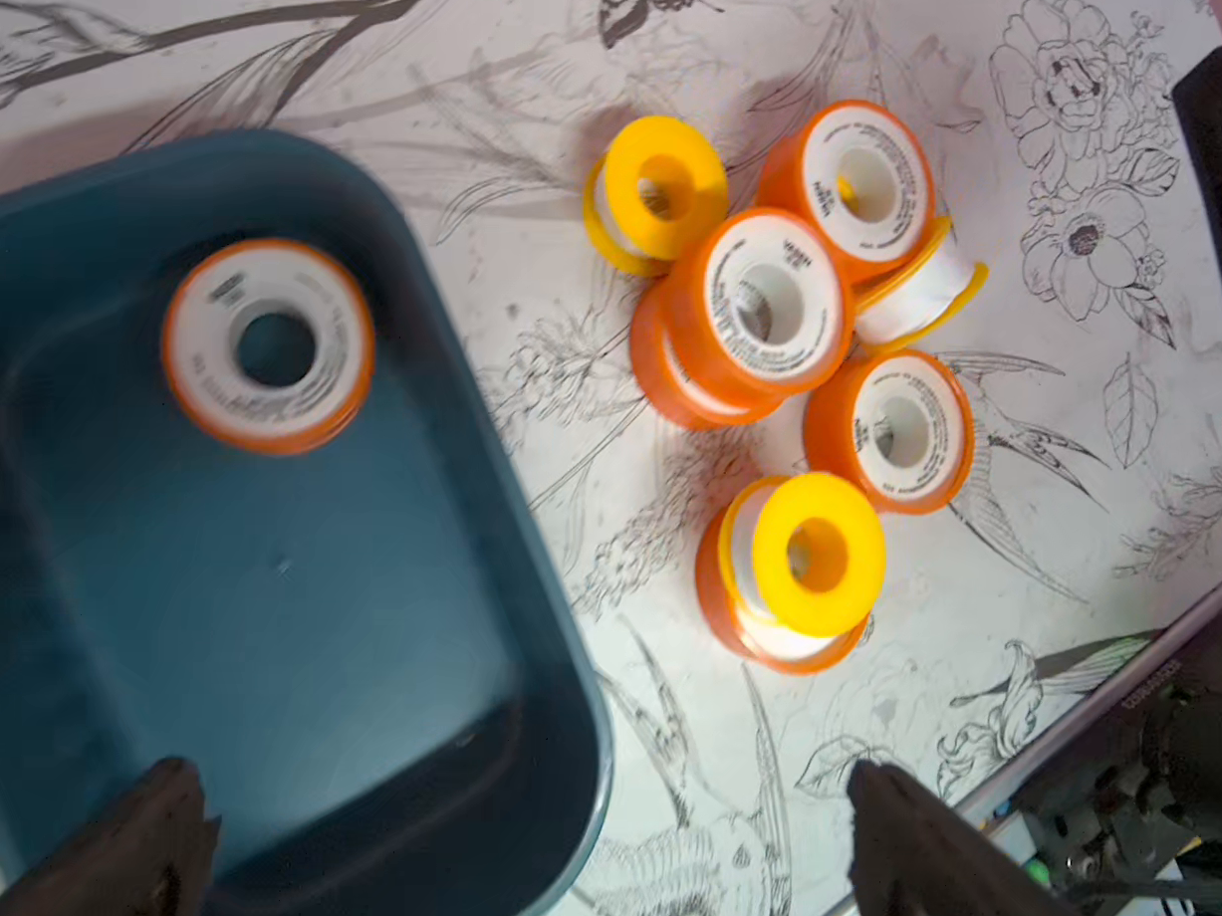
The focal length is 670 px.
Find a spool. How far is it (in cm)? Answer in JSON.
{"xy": [281, 288], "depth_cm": 23.8}
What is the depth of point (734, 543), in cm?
26.7
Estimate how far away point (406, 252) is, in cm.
21.4
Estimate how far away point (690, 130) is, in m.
0.285
